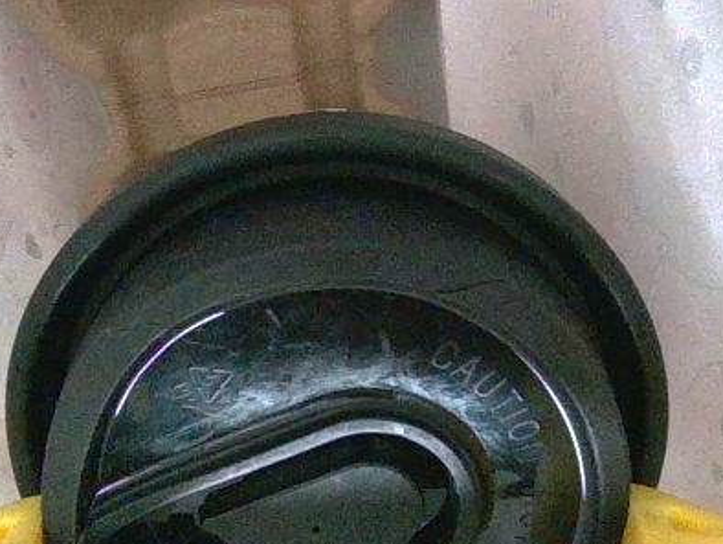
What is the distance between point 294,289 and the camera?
2.98 inches

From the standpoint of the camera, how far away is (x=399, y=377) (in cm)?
7.9

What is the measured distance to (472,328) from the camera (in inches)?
3.05

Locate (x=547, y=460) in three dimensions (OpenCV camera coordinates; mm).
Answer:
(21, 21, 82)

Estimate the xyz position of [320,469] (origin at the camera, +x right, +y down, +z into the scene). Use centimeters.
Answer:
(-0.5, 2.2, 8.0)

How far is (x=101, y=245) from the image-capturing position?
8.6 cm

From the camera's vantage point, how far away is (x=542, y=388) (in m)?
0.080

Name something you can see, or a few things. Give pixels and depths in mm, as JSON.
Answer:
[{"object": "lidded cup", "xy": [323, 410], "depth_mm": 79}]

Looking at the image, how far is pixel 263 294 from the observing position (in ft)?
0.249

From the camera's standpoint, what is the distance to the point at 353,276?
76mm

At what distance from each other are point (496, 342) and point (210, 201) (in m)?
0.038

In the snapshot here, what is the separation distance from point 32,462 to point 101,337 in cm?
3.0

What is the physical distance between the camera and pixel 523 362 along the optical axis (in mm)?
79
